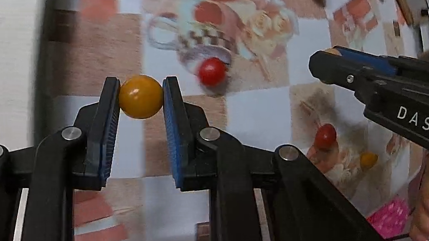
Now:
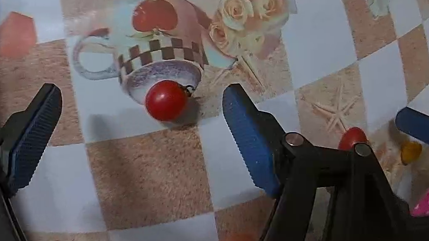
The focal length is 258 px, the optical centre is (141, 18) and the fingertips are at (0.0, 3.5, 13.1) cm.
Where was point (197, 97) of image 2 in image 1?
[229, 76]
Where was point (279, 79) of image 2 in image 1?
[281, 76]
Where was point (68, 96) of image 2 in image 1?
[137, 57]
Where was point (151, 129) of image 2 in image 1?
[194, 92]
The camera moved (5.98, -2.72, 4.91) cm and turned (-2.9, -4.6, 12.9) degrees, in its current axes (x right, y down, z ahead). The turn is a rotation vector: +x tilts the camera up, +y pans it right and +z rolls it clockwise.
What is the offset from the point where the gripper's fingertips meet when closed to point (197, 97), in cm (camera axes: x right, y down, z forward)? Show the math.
In image 1: (229, 76)
Lens distortion: too large to triangulate
Estimated depth: about 13.9 cm
Right of the camera: about 3.2 cm
Down from the camera: about 4.5 cm
From the fingertips = (right, down, depth) - fingertips = (3.2, 4.5, 13.9) - (0.0, 3.5, 13.1) = (3.2, 1.0, 0.8) cm
Between the fingers? maybe
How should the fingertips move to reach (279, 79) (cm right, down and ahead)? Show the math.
In image 1: (281, 76)
Lens distortion: too large to triangulate
Estimated depth: about 14.0 cm
Right of the camera: about 8.5 cm
Down from the camera: about 3.8 cm
From the fingertips = (right, down, depth) - fingertips = (8.5, 3.8, 14.0) - (0.0, 3.5, 13.1) = (8.5, 0.3, 0.9) cm
Between the fingers? no
